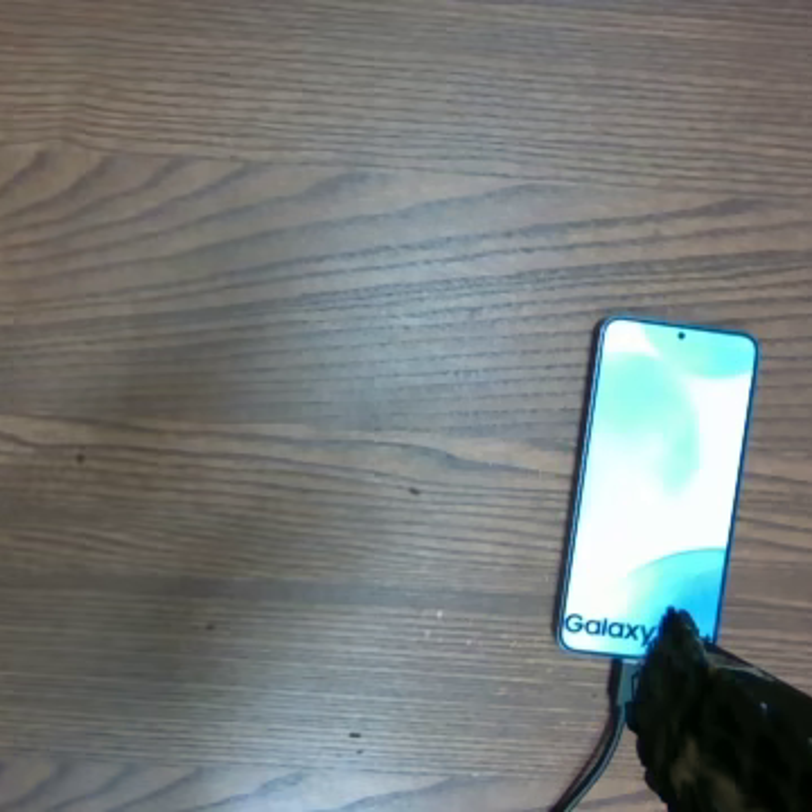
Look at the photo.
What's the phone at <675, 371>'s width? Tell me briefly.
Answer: That'd be about 7.6cm.
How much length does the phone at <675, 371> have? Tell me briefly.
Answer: Approximately 15.7cm.
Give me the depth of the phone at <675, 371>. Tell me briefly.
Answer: Somewhere near 33.8cm.
